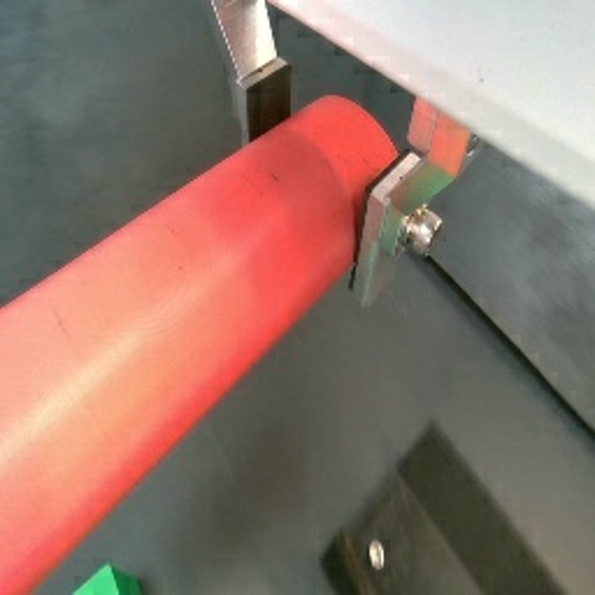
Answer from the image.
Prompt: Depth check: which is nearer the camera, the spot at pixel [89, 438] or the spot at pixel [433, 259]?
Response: The spot at pixel [89, 438]

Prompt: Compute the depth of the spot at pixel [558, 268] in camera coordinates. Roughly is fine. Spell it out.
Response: Thirty-one centimetres

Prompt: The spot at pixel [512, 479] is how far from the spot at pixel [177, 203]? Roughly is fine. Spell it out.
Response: Thirty centimetres

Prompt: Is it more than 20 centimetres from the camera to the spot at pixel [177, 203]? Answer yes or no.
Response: No

